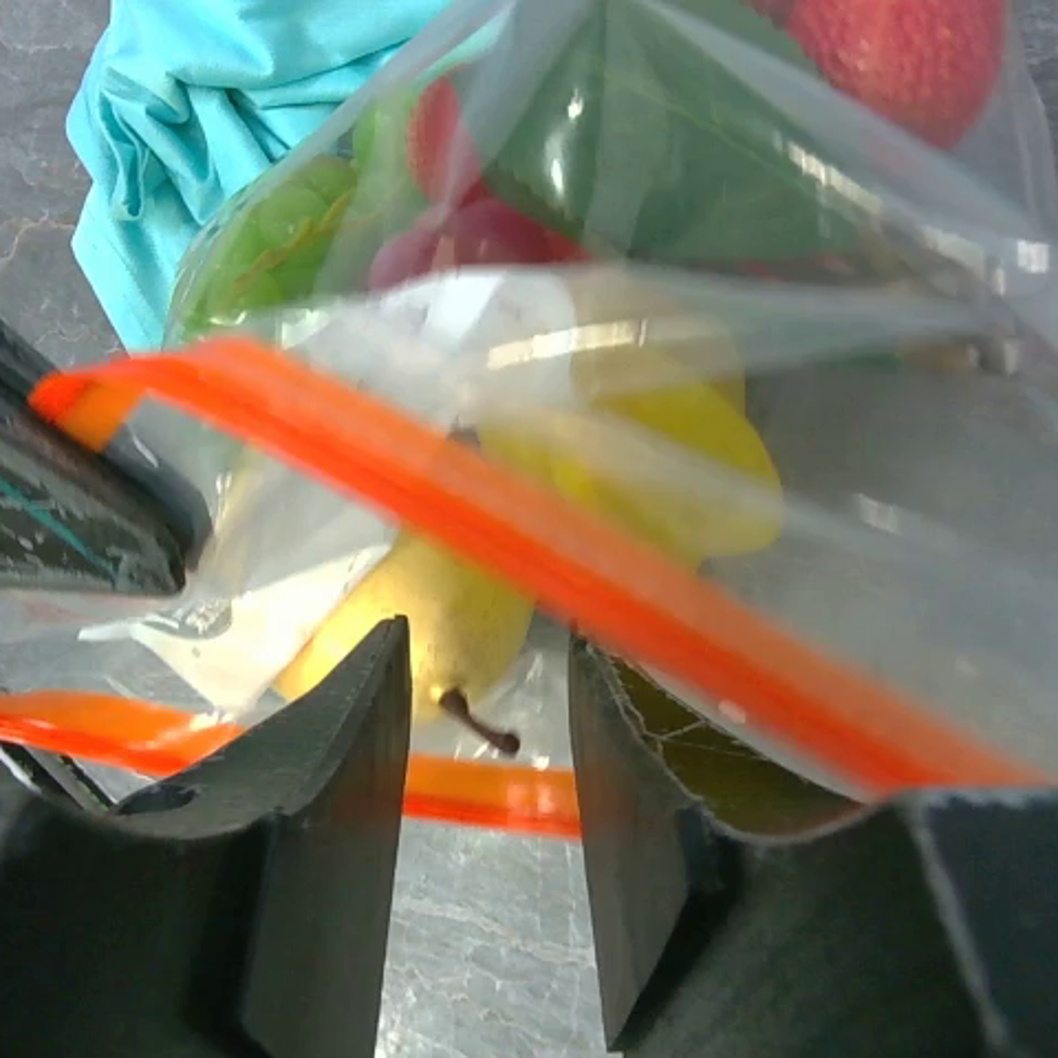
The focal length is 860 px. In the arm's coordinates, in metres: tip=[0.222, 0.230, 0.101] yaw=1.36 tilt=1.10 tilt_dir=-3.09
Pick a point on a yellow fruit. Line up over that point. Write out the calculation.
Yellow fruit: at (470, 618)
Spot straight below the gripper: (646, 640)
Gap right in the picture ≈ -0.015 m
Gap up in the picture ≈ 0.004 m
Picture right, in the arm's axes = (cos(yaw), sin(yaw)) = (cos(1.36), sin(1.36)) = (0.209, 0.978)
Picture up, in the arm's axes = (-sin(yaw), cos(yaw)) = (-0.978, 0.209)
Move = gap right * picture right + gap up * picture up = -0.015 * (0.209, 0.978) + 0.004 * (-0.978, 0.209) = (-0.007, -0.014) m
New position = tip + move = (0.222, 0.230) + (-0.007, -0.014) = (0.215, 0.216) m
Distance to move = sqrt((-0.007)^2 + (-0.014)^2) = 0.016 m
Lined up already (within 0.02 m)? 0.016 < 0.02, so yes
